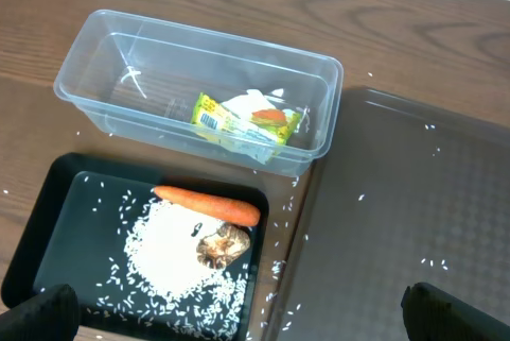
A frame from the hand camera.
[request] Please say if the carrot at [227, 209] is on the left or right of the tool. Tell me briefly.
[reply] Should be left.
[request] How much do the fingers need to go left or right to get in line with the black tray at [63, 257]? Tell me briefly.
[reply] Something like 218 mm to the left.
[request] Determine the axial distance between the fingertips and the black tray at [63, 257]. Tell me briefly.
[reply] Around 260 mm to go.
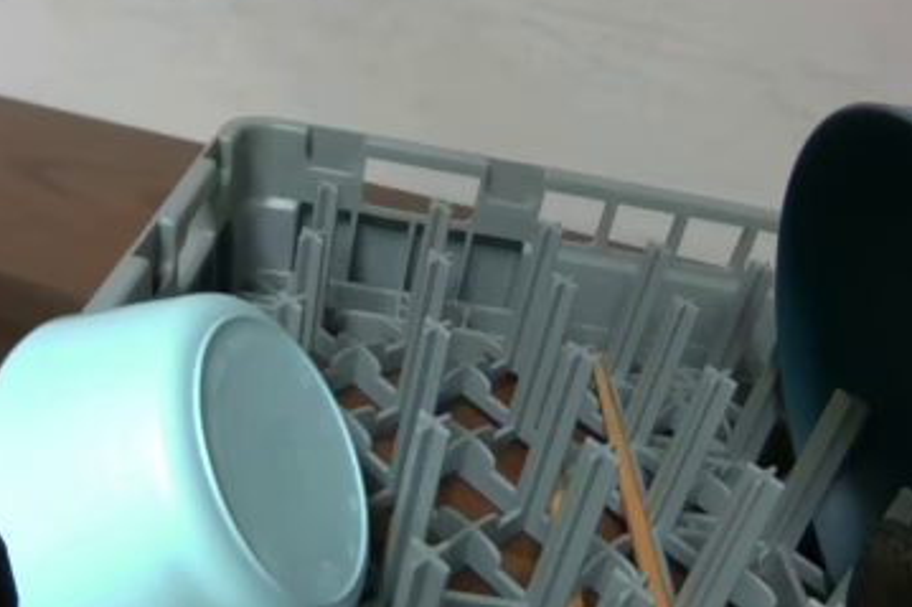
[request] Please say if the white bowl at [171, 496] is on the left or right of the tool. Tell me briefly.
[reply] Should be left.
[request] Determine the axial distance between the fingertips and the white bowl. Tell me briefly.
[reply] Around 73 mm to go.
